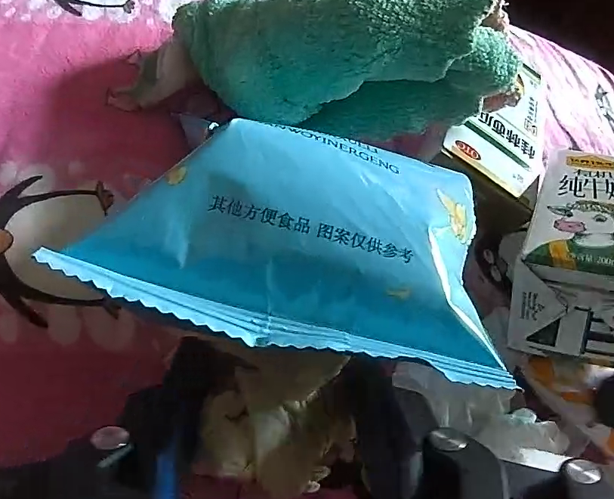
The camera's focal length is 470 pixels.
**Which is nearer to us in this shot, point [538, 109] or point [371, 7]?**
point [371, 7]

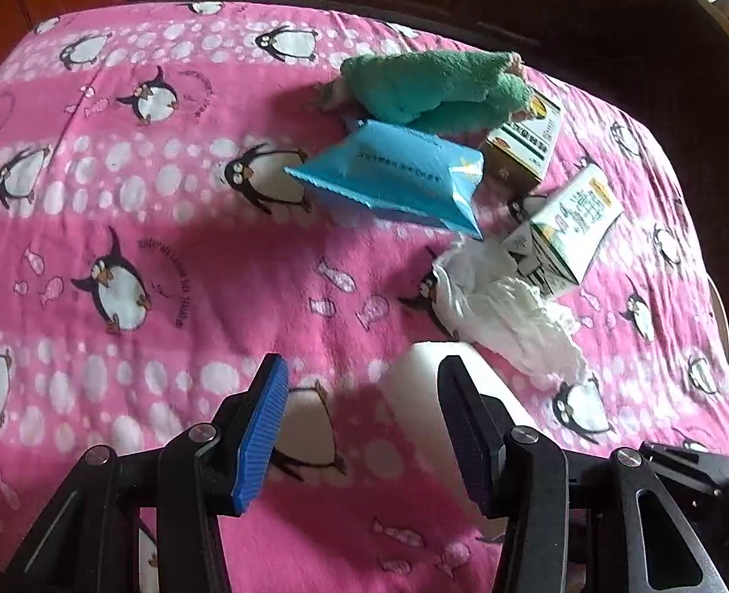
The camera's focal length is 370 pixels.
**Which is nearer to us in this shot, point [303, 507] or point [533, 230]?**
point [303, 507]

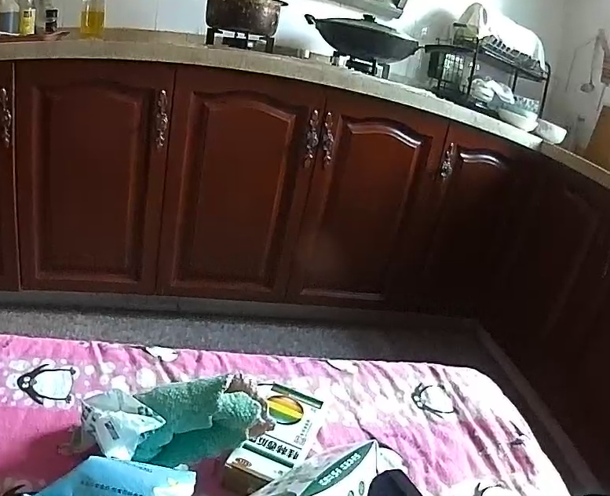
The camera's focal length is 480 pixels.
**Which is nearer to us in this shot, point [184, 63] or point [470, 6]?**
point [184, 63]

